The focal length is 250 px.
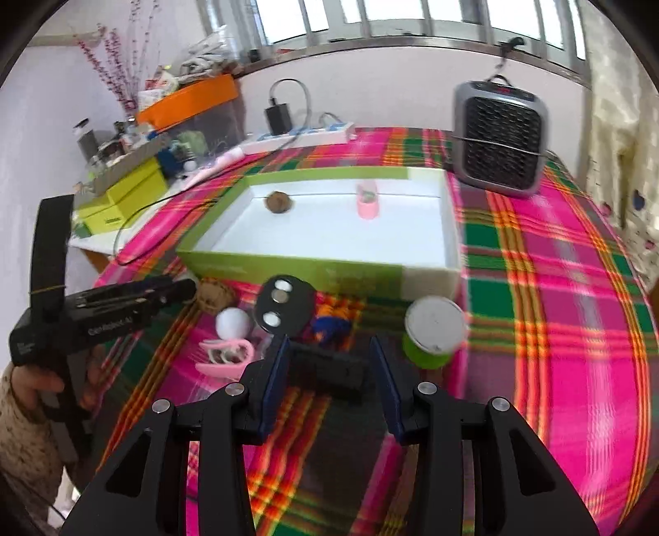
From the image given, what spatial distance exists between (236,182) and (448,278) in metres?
0.37

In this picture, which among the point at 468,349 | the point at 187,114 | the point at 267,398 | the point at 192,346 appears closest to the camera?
the point at 267,398

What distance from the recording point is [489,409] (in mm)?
61

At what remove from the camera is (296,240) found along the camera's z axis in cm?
24.1

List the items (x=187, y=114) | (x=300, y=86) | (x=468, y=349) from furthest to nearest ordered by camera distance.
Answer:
1. (x=300, y=86)
2. (x=187, y=114)
3. (x=468, y=349)

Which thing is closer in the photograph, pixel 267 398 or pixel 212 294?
pixel 267 398

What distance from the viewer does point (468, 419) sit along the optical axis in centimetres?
6.3

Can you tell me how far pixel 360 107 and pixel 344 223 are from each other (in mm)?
437

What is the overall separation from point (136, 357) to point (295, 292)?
0.554 feet

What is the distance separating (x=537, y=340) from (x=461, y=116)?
0.765 ft

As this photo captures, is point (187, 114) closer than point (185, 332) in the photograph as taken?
No

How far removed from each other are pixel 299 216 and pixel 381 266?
14.6 cm

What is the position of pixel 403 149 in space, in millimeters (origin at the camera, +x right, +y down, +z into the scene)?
(124, -209, 368)

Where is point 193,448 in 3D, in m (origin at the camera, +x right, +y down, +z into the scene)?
(-0.088, 0.113, 0.122)

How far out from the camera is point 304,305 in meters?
0.17

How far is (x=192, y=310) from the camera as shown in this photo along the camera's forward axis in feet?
0.67

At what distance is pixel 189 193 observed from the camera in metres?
0.41

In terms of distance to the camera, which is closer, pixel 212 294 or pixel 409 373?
pixel 409 373

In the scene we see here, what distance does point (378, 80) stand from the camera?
0.44 m

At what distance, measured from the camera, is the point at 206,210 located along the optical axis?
341 mm

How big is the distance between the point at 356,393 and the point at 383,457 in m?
0.04

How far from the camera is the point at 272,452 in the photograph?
0.12m

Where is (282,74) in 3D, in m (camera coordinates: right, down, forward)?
(-0.113, -0.510, 0.484)
